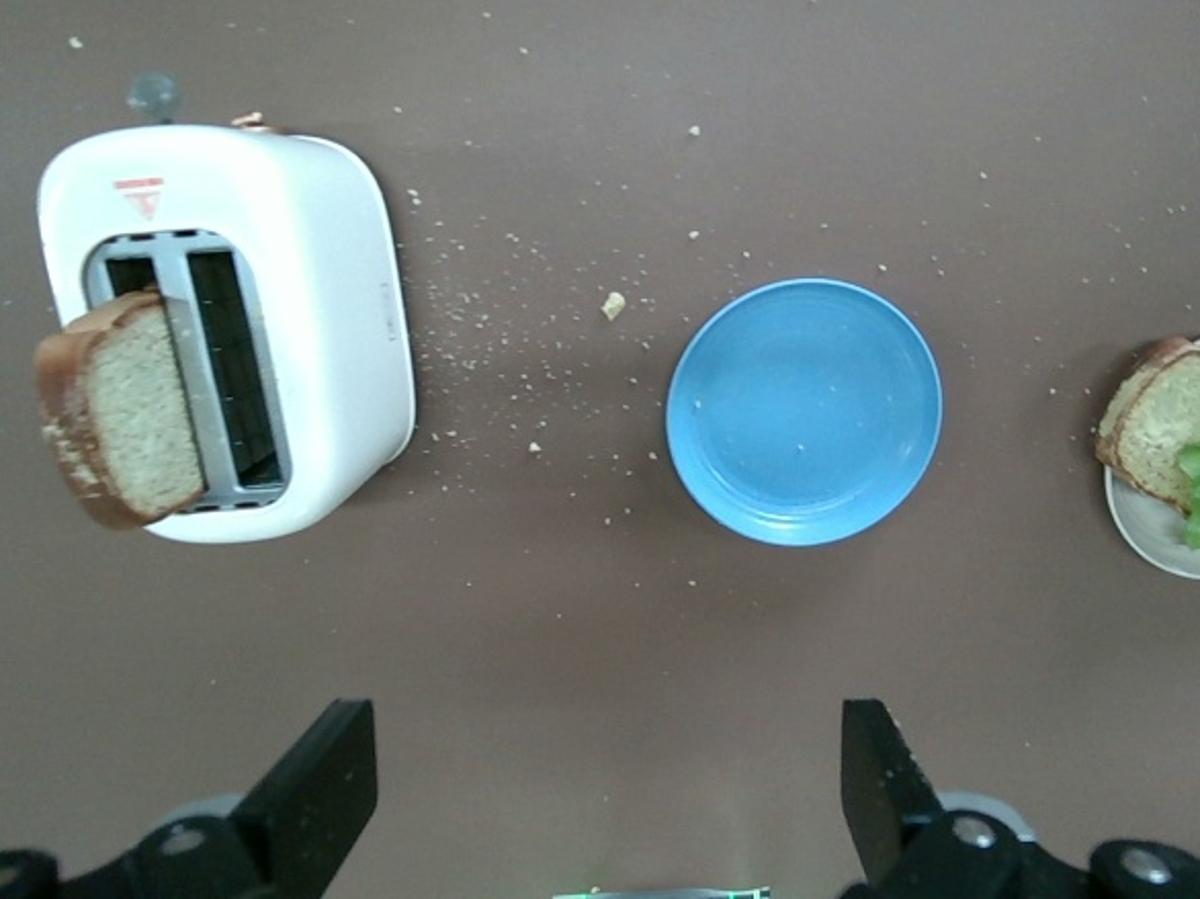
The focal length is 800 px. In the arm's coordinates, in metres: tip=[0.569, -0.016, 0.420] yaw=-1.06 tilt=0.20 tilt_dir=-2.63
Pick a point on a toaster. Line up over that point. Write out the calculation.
Toaster: pixel (256, 232)
Spot straight below the gripper: (645, 334)
Gap right in the image: about -0.190 m
Gap up in the image: about 0.087 m
Image right, in the arm's axes = (cos(yaw), sin(yaw)) = (cos(-1.06), sin(-1.06)) = (0.489, -0.872)
Image up, in the arm's axes = (-sin(yaw), cos(yaw)) = (0.872, 0.489)
Move = gap right * image right + gap up * image up = -0.190 * (0.489, -0.872) + 0.087 * (0.872, 0.489) = (-0.017, 0.208) m
Target = tip + move = (0.569, -0.016) + (-0.017, 0.208) = (0.552, 0.192) m
Distance to move = sqrt((-0.017)^2 + 0.208^2) = 0.209 m
Lined up to begin with (within 0.02 m)? 0.209 >= 0.02, so no
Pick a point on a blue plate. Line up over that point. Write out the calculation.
Blue plate: pixel (803, 418)
Spot straight below the gripper: (645, 334)
Gap right in the image: about 0.115 m
Gap up in the image: about -0.065 m
Image right, in the arm's axes = (cos(yaw), sin(yaw)) = (cos(-1.06), sin(-1.06)) = (0.489, -0.872)
Image up, in the arm's axes = (-sin(yaw), cos(yaw)) = (0.872, 0.489)
Move = gap right * image right + gap up * image up = 0.115 * (0.489, -0.872) + (-0.065) * (0.872, 0.489) = (0.000, -0.132) m
Target = tip + move = (0.569, -0.016) + (0.000, -0.132) = (0.569, -0.148) m
Distance to move = sqrt(0.000^2 + (-0.132)^2) = 0.132 m
Lined up to begin with (within 0.02 m)? 0.132 >= 0.02, so no
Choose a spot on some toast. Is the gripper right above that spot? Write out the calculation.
Toast: pixel (115, 418)
Spot straight below the gripper: (645, 334)
Gap right in the image: about -0.243 m
Gap up in the image: about 0.007 m (measured in the arm's xy plane; from this camera angle, the point appears below the landing spot)
Image right, in the arm's axes = (cos(yaw), sin(yaw)) = (cos(-1.06), sin(-1.06)) = (0.489, -0.872)
Image up, in the arm's axes = (-sin(yaw), cos(yaw)) = (0.872, 0.489)
Move = gap right * image right + gap up * image up = -0.243 * (0.489, -0.872) + 0.007 * (0.872, 0.489) = (-0.113, 0.215) m
Target = tip + move = (0.569, -0.016) + (-0.113, 0.215) = (0.456, 0.199) m
Distance to move = sqrt((-0.113)^2 + 0.215^2) = 0.243 m
Lined up (within 0.02 m)? 0.243 >= 0.02, so no
